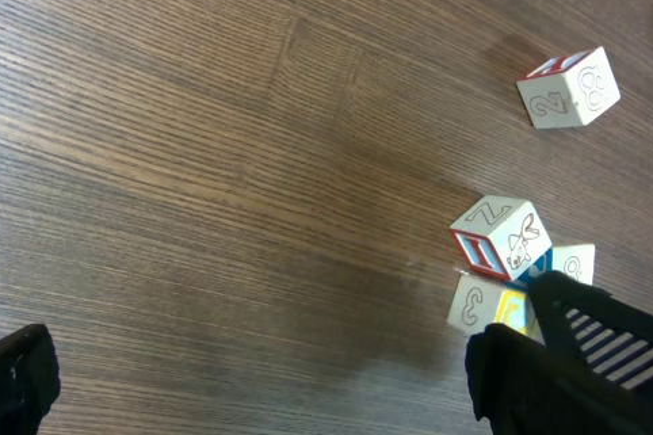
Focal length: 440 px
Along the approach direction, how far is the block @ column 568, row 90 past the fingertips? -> The approach depth from the fingertips to the block @ column 568, row 90 is about 147 millimetres.
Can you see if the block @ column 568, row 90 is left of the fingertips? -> No
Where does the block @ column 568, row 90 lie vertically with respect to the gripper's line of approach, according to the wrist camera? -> The up/down offset of the block @ column 568, row 90 from the tool axis, in the gripper's own frame, is 23 millimetres up.
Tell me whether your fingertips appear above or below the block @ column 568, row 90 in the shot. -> The fingertips appear below the block @ column 568, row 90 in the shot.
